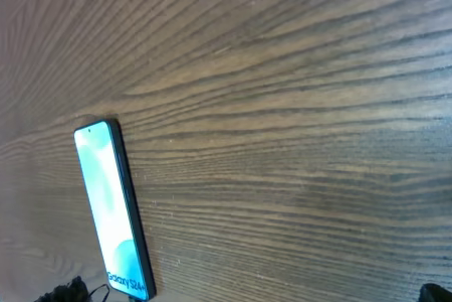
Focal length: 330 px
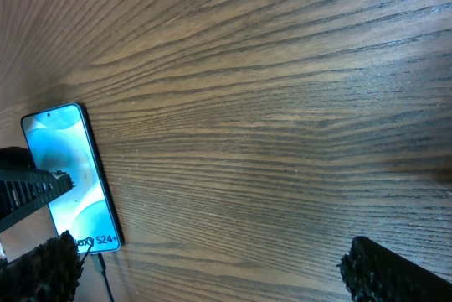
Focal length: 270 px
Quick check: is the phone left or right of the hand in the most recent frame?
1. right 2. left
2
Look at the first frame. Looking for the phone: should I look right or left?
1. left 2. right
1
